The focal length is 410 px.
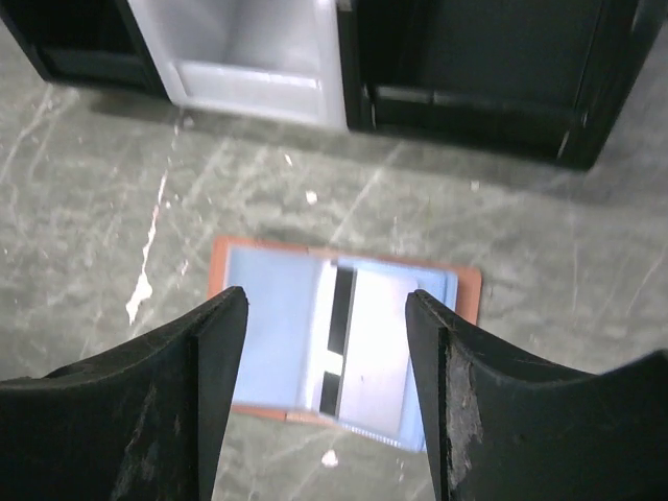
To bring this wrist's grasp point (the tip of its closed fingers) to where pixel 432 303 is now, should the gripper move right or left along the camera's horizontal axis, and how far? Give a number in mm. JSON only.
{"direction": "right", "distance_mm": 31}

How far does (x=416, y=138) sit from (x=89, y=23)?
0.27 metres

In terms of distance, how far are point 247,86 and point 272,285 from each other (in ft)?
0.37

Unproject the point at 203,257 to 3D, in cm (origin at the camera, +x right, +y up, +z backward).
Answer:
(-9.6, -0.7, -28.2)

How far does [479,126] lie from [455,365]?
137 mm

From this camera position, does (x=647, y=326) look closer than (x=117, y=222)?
Yes

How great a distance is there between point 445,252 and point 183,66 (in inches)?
7.27

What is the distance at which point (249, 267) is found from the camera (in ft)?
0.80

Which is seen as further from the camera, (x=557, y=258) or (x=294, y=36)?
(x=294, y=36)

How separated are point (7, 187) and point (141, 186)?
0.15m

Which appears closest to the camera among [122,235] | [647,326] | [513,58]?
[647,326]

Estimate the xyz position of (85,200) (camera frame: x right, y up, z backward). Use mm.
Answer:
(-203, 37, -321)

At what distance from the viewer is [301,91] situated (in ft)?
0.71

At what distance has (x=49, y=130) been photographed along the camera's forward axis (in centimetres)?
33.8

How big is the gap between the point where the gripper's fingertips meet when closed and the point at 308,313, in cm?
9.4

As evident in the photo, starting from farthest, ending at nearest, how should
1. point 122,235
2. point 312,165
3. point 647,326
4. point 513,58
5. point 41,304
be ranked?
point 41,304, point 122,235, point 312,165, point 513,58, point 647,326

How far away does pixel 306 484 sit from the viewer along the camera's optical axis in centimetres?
25.0

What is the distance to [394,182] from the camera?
0.24 metres

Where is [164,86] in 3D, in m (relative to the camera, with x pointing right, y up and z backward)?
(-0.109, 0.099, -0.251)

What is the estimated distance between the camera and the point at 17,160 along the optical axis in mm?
349

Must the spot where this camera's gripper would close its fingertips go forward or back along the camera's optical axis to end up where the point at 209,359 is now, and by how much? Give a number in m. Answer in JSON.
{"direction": "back", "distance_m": 0.039}

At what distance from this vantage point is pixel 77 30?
0.30 m

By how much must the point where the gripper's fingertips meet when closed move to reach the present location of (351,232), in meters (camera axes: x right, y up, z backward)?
(0.009, 0.026, -0.099)

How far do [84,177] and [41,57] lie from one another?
0.284ft

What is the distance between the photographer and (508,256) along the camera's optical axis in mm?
219

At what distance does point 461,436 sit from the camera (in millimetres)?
88
